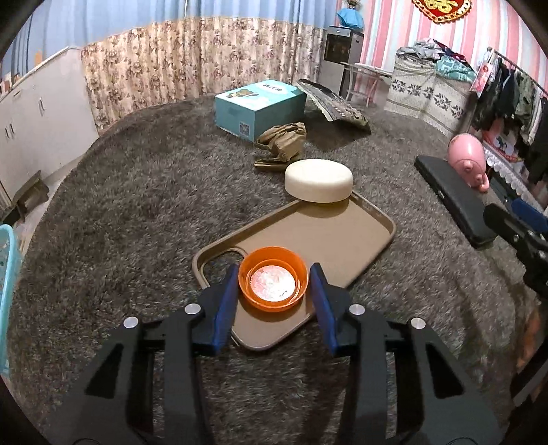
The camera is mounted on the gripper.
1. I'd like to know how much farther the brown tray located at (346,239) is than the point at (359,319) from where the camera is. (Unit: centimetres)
8.6 cm
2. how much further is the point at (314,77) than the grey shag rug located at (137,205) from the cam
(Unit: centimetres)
223.3 cm
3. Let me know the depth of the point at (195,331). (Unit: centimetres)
6.5 cm
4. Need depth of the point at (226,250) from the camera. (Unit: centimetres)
14.0 cm
